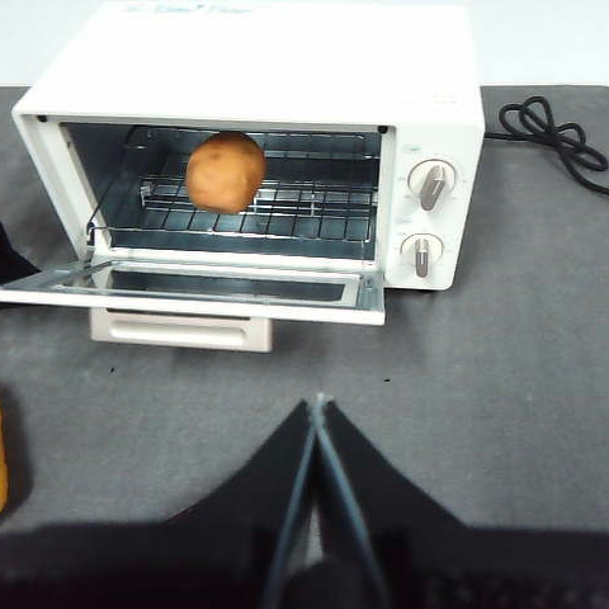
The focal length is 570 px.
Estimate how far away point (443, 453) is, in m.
0.458
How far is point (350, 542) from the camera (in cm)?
8.5
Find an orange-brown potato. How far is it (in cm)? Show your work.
Pixel: (227, 165)
Edges: (187, 172), (264, 172)
Span in pixels = 264 - 187 = 77 px
Physical span ≈ 6.7 cm
Depth = focal length × physical span / span in pixels = 570 × 6.7 / 77 = 49.6 cm
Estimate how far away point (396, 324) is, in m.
0.547
